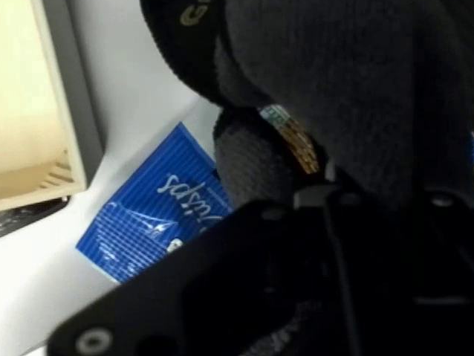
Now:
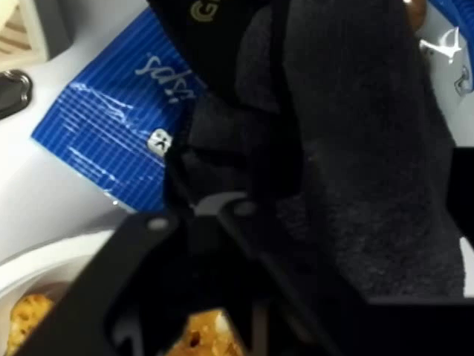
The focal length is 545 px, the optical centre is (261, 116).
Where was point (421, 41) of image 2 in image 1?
hidden
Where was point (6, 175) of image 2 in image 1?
[49, 263]
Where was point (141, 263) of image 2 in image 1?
on the gripper
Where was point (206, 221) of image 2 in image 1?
on the gripper
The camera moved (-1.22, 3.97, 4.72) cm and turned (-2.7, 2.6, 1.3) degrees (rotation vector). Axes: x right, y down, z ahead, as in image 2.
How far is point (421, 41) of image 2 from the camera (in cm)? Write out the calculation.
Same point in image 1: hidden, so can't triangulate
Estimated depth: about 25.6 cm
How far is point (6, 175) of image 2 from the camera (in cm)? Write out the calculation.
Same point in image 1: (49, 263)
Lens distortion: small
With the camera's turn undone = (49, 263) rotated by (2.7, -2.6, -1.3) degrees = (26, 243)
Shift in y = 243 - 175 = 68 px
Pixels from centre = 243 - 116 = 127 px
Depth = (focal length * move down - pixels from centre * move ahead) / shift = (545 * 3.97 - 127 * 4.72) / 68 = (2163.65 - 599.44) / 68 = 1564.21 / 68 = 23.0 cm
